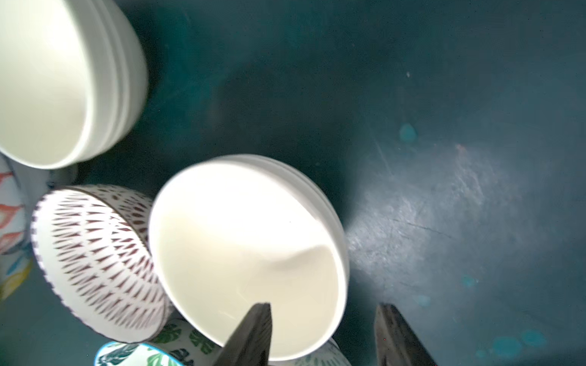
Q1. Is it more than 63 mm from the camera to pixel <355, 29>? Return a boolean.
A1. True

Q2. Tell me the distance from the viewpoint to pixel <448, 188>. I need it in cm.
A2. 15

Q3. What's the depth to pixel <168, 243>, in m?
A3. 0.15

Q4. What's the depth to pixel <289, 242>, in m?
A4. 0.17

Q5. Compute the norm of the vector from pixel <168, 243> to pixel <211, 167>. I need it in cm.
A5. 5

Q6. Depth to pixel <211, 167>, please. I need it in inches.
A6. 5

